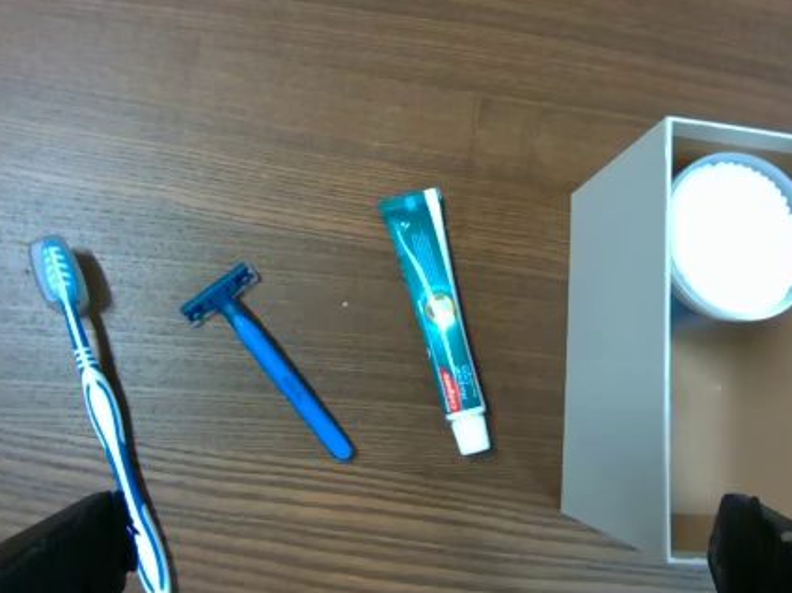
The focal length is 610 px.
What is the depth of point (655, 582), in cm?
33.3
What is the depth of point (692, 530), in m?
0.301
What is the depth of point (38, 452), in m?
0.293
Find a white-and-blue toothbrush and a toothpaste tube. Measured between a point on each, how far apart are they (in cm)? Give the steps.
White-and-blue toothbrush: pixel (56, 269), depth: about 28.5 cm
Toothpaste tube: pixel (412, 213), depth: about 33.2 cm
Difference in the image plane: about 17.1 cm
Depth difference = 33.2 - 28.5 = 4.7 cm
Distance = sqrt(difference in the image plane^2 + depth difference^2) = sqrt(17.1^2 + 4.7^2) = 17.7 cm
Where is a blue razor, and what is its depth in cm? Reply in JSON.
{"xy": [218, 297], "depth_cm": 30.6}
